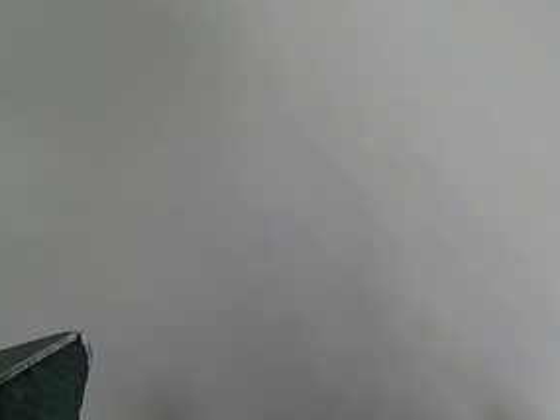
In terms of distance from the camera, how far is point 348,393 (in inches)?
6.79

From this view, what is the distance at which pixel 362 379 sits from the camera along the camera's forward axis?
6.93 inches

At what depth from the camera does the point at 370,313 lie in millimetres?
191

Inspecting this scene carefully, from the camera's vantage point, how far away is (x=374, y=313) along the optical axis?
192 millimetres

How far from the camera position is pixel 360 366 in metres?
0.179
